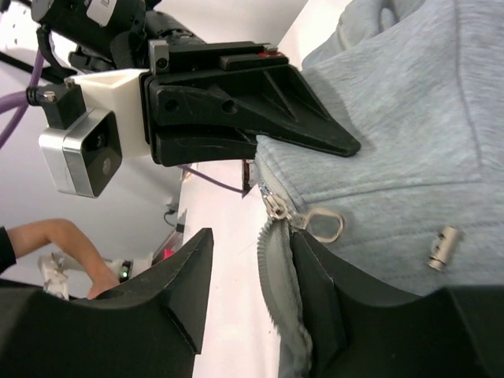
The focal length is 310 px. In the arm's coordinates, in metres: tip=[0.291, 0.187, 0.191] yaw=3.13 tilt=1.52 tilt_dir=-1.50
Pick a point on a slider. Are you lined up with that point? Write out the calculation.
Slider: pixel (277, 208)
Where the gripper would land if lowered straight down: (478, 298)
Offset right in the image ≈ 0.012 m, ignoring height (the point only appears left of the landing spot because of the viewpoint)
Offset up in the image ≈ 0.013 m
Image right, in the arm's axes = (cos(yaw), sin(yaw)) = (cos(3.13), sin(3.13)) = (-1.000, 0.012)
Image up, in the arm's axes = (-sin(yaw), cos(yaw)) = (-0.012, -1.000)
Move = offset right * image right + offset up * image up = 0.012 * (-1.000, 0.012) + 0.013 * (-0.012, -1.000) = (-0.012, -0.013) m
New position = tip + move = (0.291, 0.187) + (-0.012, -0.013) = (0.279, 0.174) m
Distance to move = sqrt((-0.012)^2 + (-0.013)^2) = 0.018 m
Lined up (within 0.02 m)? 0.018 < 0.02, so yes
